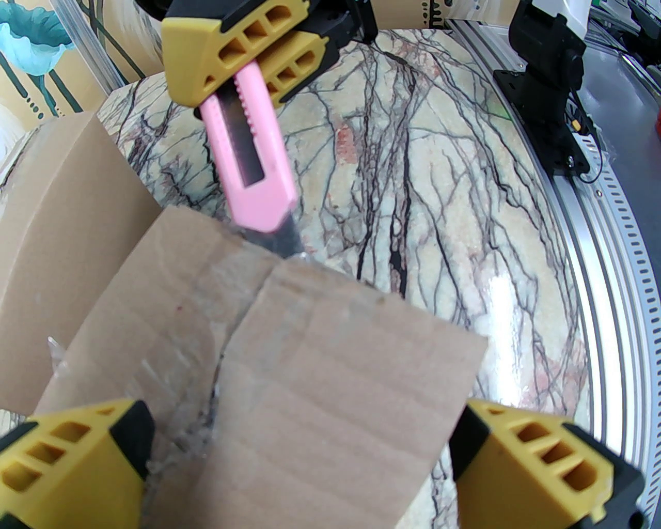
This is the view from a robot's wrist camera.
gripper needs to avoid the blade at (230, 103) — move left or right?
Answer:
right
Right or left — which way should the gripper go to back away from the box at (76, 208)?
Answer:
right
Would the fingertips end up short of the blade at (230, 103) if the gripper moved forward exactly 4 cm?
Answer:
yes
